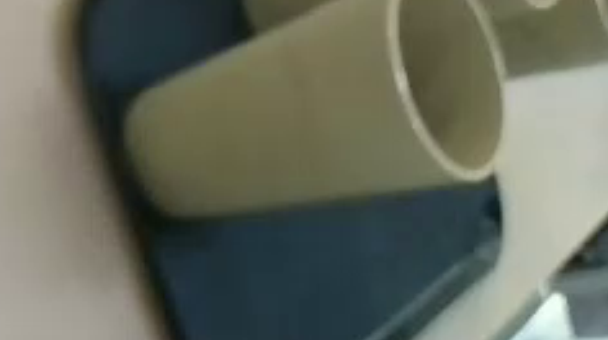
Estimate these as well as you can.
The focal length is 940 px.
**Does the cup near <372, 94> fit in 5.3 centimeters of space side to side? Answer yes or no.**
No

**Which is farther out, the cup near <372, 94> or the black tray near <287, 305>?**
The black tray

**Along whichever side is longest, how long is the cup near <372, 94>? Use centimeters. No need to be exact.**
17 centimeters

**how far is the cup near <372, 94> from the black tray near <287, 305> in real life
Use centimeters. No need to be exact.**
19 centimeters

